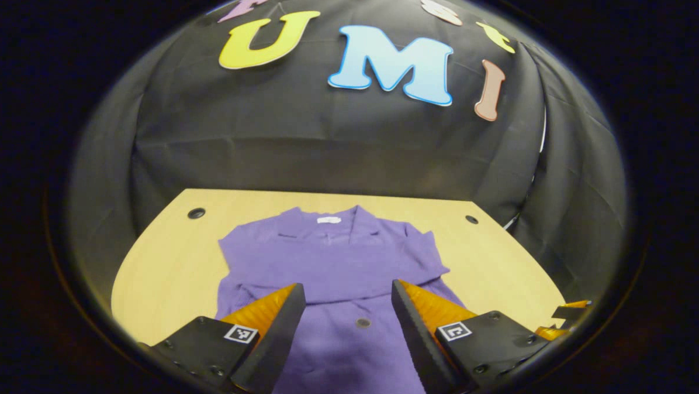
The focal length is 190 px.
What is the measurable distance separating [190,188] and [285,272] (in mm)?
635

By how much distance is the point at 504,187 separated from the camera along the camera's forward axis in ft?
2.224

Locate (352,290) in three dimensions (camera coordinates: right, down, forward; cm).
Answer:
(0.4, 14.8, 23.4)

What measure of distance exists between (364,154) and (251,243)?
425mm

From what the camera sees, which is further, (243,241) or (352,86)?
(352,86)

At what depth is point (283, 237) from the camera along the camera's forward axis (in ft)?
1.213

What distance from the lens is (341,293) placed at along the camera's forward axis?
0.741 ft

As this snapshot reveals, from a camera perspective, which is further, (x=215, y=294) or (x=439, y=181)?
(x=439, y=181)

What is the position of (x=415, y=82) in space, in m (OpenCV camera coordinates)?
(0.203, -0.402, 0.446)

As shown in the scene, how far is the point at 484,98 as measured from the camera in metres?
0.468

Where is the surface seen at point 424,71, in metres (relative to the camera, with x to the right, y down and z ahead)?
(0.233, -0.449, 0.426)

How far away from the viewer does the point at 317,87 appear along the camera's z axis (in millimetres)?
459

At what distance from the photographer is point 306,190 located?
61.2 centimetres

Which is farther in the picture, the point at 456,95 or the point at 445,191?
the point at 445,191

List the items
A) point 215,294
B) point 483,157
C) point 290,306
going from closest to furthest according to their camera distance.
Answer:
point 290,306, point 215,294, point 483,157

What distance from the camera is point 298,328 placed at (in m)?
0.174

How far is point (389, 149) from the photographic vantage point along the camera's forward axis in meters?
0.566

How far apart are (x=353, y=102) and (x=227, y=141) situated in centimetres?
42.8

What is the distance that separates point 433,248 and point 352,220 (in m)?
0.204

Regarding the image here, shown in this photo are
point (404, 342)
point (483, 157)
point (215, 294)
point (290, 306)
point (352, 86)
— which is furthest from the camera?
point (483, 157)

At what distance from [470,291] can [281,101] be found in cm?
72.0

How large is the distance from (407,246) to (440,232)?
0.192 m

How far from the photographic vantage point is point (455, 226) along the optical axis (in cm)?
49.5
